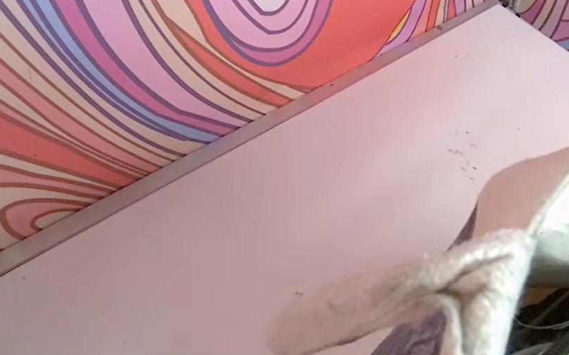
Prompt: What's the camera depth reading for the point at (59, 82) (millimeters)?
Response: 445 mm.

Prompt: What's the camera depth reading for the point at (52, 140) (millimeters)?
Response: 466 mm.

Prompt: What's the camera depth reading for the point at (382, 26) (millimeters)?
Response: 640 mm.

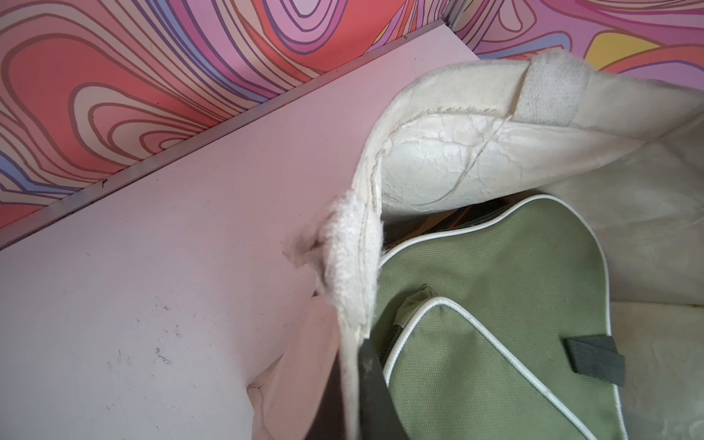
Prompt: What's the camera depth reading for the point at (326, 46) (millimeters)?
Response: 455 mm.

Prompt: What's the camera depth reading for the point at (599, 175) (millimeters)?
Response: 198 mm.

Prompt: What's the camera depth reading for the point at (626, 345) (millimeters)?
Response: 195 mm.

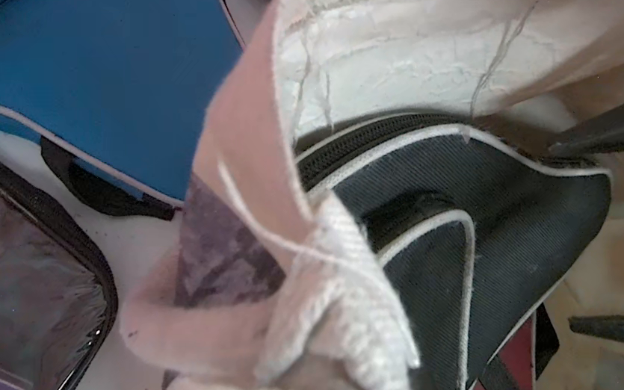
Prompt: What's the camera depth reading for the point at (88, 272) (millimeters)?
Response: 297 mm.

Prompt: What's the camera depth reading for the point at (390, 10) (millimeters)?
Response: 139 mm.

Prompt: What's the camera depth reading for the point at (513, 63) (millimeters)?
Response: 179 mm.

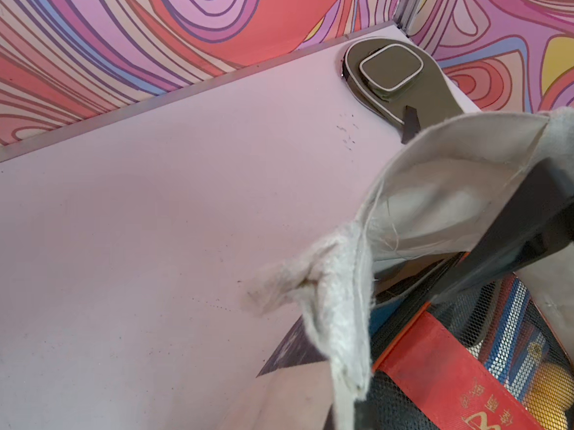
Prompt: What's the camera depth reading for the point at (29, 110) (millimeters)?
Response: 463 mm.

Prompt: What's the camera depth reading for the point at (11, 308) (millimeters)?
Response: 369 mm.

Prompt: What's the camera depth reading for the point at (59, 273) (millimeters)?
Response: 390 mm.

